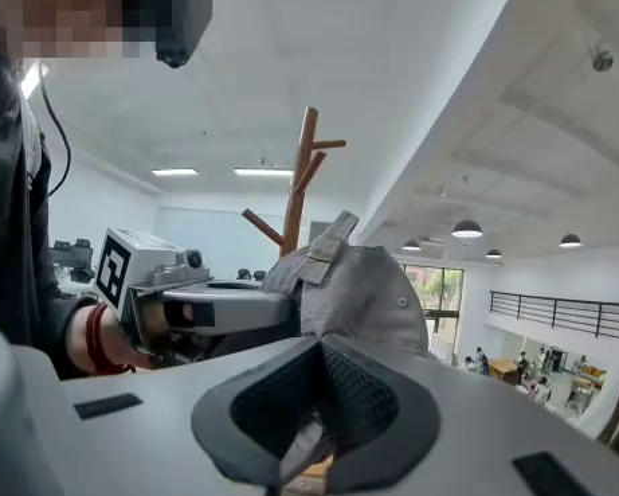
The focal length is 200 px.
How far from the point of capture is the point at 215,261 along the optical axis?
436.4 cm

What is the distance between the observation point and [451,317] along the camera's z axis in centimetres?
622.4

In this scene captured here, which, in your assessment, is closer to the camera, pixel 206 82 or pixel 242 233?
pixel 206 82

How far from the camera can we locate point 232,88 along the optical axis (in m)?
2.352

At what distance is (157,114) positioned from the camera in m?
2.814

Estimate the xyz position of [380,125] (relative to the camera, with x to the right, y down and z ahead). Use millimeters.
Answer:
(1100, -1926, 2782)

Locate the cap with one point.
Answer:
(355,284)

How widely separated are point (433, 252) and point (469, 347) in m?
4.055

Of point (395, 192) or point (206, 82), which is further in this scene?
point (206, 82)

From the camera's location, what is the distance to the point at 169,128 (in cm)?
323.2

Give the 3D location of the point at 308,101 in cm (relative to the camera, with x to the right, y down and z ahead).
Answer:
(-4.5, -211.3, 255.3)

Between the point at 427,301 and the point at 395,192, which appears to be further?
the point at 427,301

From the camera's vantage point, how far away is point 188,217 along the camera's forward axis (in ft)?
15.092

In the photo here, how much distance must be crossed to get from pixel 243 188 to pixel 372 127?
3.126 metres

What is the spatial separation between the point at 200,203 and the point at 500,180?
668.5 centimetres

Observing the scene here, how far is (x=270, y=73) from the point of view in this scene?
2092mm

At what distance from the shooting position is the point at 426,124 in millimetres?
966

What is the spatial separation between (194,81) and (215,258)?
11.181ft
